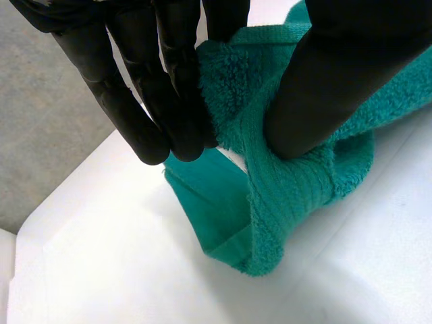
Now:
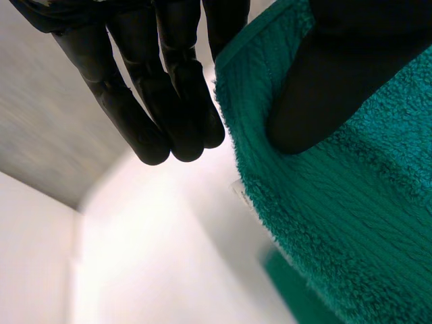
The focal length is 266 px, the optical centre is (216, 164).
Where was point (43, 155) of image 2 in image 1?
out of view
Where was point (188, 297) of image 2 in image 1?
[129, 298]
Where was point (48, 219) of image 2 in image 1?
out of view
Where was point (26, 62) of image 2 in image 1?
out of view
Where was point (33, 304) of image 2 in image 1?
out of view
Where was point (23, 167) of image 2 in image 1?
out of view
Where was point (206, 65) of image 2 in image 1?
hidden
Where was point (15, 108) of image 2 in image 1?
out of view
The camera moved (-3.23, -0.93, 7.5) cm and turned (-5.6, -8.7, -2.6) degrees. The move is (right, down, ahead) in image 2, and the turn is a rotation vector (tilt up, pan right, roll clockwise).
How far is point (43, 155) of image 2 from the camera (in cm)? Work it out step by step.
Same point in image 1: out of view, so can't triangulate
Depth by eye ≈ 51.7 cm
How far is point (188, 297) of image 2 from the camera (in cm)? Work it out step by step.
Same point in image 1: (129, 298)
Lens distortion: small
Corrected for the turn = (129, 298) rotated by (5.6, 8.7, 2.6) degrees = (170, 260)
Parallax in y = 260 - 297 = -37 px
Pixels from centre = 260 - 164 = 96 px
Depth = (focal length × move down - pixels from centre × move ahead) / parallax = (266 × (-0.93) - 96 × 7.5) / (-37) = (-247.38 - 720) / (-37) = -967.38 / (-37) = 26.1 cm
